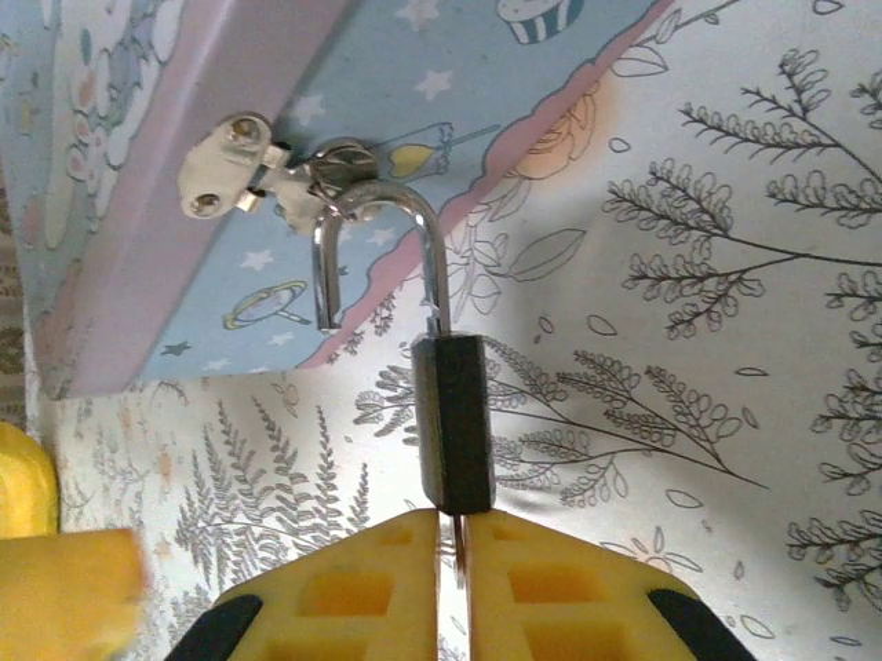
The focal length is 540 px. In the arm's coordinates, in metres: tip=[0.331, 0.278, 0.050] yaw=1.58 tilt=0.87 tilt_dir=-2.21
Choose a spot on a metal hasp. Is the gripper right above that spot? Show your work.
Metal hasp: pixel (243, 165)
Going straight down, the gripper lands at: (561, 493)
Error right in the image ≈ -0.018 m
Error up in the image ≈ 0.063 m
Image right, in the arm's axes = (cos(yaw), sin(yaw)) = (cos(1.58), sin(1.58)) = (-0.009, 1.000)
Image up, in the arm's axes = (-sin(yaw), cos(yaw)) = (-1.000, -0.009)
Move = error right · image right + error up · image up = -0.018 · (-0.009, 1.000) + 0.063 · (-1.000, -0.009) = (-0.063, -0.019) m
Goal = tip + move = (0.331, 0.278) + (-0.063, -0.019) = (0.268, 0.259) m
Distance to move = √((-0.063)² + (-0.019)²) = 0.066 m
Lined up (within 0.02 m)? 0.066 ≥ 0.02, so no
